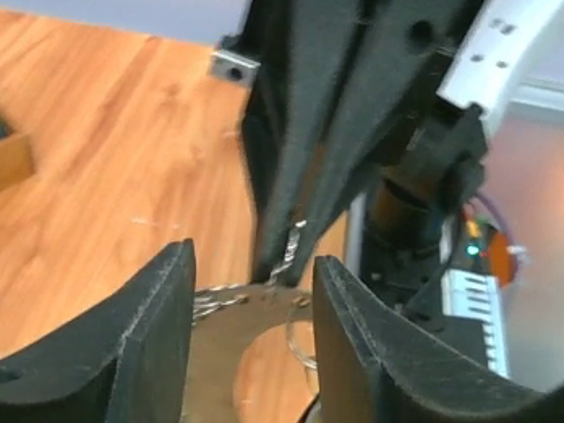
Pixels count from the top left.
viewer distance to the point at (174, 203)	57 cm
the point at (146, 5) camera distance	78 cm
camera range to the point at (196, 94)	68 cm
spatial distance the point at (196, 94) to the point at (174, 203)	17 cm
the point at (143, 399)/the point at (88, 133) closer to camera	the point at (143, 399)
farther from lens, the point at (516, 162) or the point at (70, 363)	the point at (516, 162)
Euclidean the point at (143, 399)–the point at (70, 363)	2 cm
